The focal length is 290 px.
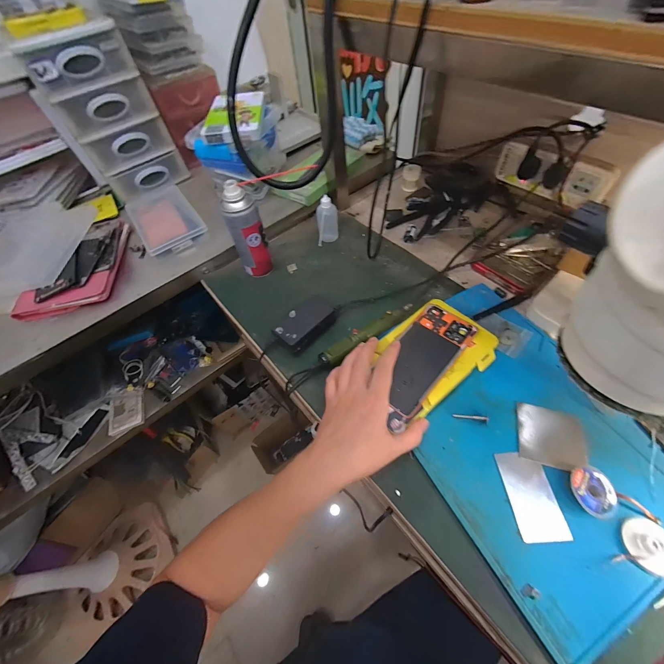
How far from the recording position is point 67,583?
0.796 meters

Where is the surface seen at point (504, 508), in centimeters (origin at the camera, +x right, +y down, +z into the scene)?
(17.5, 18.0, 29.7)

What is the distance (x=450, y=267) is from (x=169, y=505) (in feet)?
3.777

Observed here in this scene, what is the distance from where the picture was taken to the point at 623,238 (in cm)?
12.0

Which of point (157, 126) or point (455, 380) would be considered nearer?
point (455, 380)

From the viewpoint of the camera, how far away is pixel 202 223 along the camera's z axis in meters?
0.535

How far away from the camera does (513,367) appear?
0.379m

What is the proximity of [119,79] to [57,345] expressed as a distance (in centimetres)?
45.8

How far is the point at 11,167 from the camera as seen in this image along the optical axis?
57.7cm

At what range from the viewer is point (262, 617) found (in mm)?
817

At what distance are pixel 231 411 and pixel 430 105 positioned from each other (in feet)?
3.212

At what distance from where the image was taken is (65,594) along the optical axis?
0.831 m

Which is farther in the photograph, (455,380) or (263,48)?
(263,48)

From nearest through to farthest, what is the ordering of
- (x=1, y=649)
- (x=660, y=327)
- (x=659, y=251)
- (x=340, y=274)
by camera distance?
1. (x=659, y=251)
2. (x=660, y=327)
3. (x=340, y=274)
4. (x=1, y=649)

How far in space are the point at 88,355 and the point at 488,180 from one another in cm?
92.8

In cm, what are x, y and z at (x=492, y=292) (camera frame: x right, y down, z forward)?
(24.7, -6.0, 44.9)

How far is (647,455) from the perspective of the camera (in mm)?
304

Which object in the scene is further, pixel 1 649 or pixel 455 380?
pixel 1 649

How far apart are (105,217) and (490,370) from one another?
742 millimetres

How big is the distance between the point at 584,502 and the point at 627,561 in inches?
2.08

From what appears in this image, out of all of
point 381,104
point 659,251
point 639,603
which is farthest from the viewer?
point 381,104

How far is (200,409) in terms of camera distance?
3.421 feet

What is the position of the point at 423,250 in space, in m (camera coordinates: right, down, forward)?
(0.163, -0.145, 0.520)
